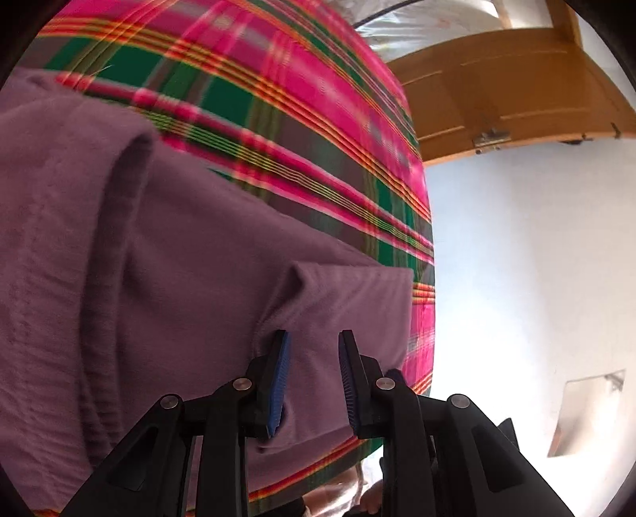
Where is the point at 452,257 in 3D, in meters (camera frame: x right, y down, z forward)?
(0.663, -0.078, 1.072)

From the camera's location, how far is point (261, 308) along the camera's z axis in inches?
4.99

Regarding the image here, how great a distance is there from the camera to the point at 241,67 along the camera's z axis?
13.4cm

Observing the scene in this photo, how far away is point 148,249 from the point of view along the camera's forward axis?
0.08 metres

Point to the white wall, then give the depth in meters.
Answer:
(516,258), 0.844 meters

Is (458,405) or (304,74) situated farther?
(304,74)

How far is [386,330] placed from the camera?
0.20 m

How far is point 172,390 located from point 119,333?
0.114 feet

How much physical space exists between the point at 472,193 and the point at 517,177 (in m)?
0.28

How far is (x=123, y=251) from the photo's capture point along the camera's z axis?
0.07 metres

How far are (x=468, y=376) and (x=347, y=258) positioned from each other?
1.17 meters

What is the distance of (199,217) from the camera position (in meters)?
0.10

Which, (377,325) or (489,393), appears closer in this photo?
(377,325)

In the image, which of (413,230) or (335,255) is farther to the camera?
(413,230)

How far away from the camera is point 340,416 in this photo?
0.15 m

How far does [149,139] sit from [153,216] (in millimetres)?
33

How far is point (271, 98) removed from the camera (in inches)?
6.14

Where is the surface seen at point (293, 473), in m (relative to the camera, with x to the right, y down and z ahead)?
(-0.017, 0.149, 0.137)
